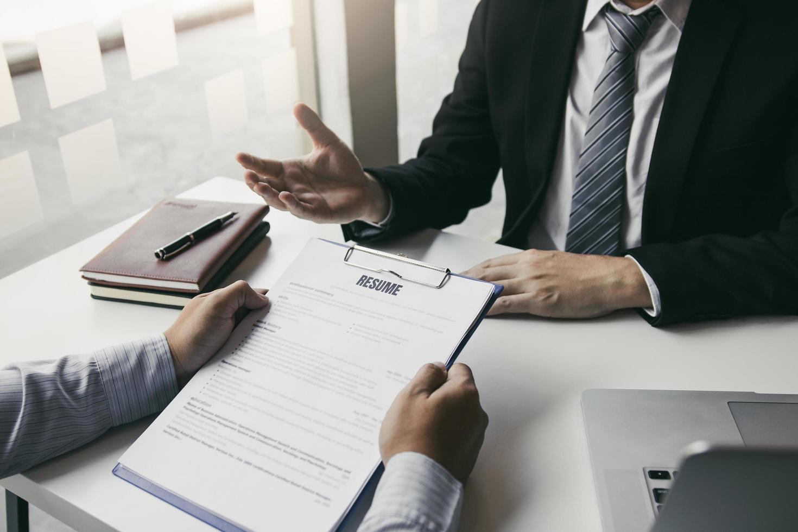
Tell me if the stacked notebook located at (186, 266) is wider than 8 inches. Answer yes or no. no
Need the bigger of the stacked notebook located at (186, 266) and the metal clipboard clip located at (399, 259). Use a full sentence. Comparing the stacked notebook located at (186, 266) with the metal clipboard clip located at (399, 259) by longest dimension, the larger is the stacked notebook.
